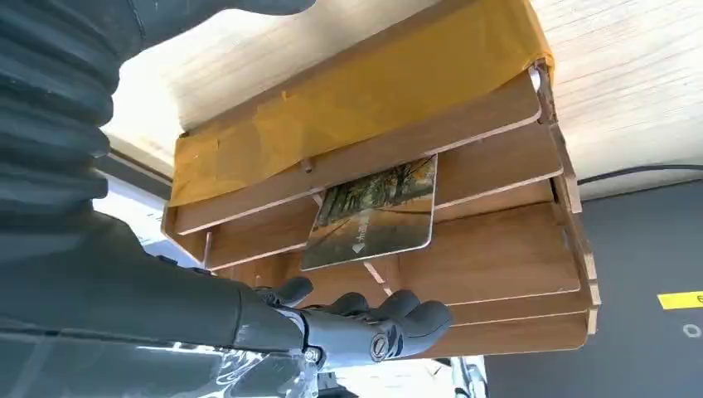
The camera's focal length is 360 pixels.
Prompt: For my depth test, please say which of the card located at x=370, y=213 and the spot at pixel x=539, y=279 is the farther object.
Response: spot at pixel x=539, y=279

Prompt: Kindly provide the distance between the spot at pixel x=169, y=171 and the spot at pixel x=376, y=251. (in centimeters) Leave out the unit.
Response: 21.2

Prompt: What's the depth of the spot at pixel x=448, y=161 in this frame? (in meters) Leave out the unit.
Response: 0.157

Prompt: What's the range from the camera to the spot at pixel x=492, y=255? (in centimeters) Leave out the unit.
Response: 20.6

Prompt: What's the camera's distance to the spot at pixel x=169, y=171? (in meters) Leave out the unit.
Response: 0.269

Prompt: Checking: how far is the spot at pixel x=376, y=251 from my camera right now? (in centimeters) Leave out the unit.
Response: 12.1

